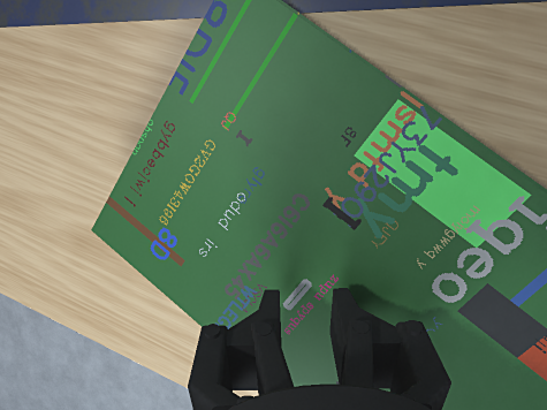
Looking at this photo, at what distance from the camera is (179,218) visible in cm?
15.5

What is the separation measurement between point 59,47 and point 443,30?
0.168 meters

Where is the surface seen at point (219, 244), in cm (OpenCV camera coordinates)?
(-2.1, 1.6, 15.2)

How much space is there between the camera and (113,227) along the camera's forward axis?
166mm

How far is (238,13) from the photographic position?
0.443 feet

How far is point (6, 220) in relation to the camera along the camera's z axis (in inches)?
8.56

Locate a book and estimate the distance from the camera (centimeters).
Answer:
(362, 213), 13.5 centimeters

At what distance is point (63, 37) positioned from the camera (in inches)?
7.31

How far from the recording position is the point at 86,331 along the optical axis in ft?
0.705

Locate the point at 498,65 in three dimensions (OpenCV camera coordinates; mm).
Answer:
(76, -47, 139)

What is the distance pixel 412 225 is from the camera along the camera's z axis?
131 millimetres

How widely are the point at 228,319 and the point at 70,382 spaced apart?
1245 millimetres

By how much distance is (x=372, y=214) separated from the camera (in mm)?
134
